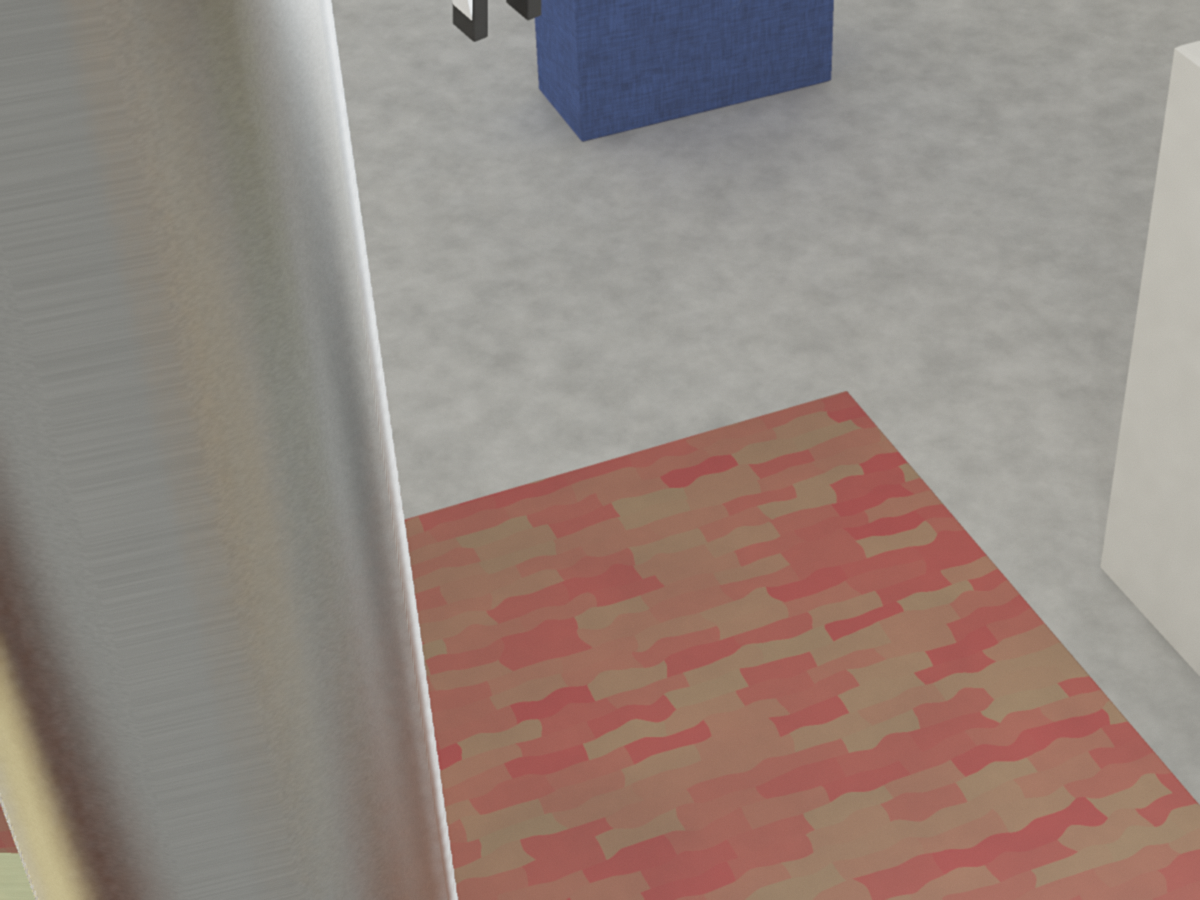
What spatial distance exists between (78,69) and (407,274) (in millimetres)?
2786

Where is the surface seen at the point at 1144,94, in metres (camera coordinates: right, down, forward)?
(0.832, -0.543, 3.348)

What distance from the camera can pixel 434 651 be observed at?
114.6cm

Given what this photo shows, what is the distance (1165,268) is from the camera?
221.6cm

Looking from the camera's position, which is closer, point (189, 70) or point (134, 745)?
point (189, 70)

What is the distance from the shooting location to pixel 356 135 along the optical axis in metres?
3.34

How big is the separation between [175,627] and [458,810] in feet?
2.43

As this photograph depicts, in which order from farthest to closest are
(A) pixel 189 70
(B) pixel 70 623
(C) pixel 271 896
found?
(C) pixel 271 896, (B) pixel 70 623, (A) pixel 189 70

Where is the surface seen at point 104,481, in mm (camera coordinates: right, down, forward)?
(-70, 4, 311)

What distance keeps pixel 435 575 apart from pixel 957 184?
211.5 centimetres

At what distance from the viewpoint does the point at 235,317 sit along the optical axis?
0.30 m

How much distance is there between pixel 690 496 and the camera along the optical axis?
1.24 meters

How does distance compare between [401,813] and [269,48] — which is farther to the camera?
[401,813]

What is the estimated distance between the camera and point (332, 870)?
38.8cm

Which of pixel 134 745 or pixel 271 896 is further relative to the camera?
pixel 271 896

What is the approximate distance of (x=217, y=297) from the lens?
0.981ft

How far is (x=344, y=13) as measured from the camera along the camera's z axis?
365.0 cm

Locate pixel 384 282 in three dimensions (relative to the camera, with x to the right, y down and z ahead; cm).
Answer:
(-29.8, -23.1, 302.5)

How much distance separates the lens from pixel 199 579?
32.8cm

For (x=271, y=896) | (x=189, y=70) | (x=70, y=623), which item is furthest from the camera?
(x=271, y=896)

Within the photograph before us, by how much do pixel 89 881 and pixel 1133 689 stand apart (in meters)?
2.10

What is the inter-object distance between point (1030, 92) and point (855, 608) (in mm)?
2354

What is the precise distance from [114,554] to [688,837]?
749 mm
